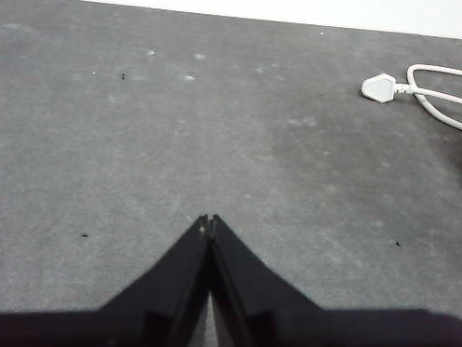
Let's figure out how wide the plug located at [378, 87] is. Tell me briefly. Just about 3.7 centimeters.
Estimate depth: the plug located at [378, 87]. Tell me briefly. Close to 50.7 centimeters.
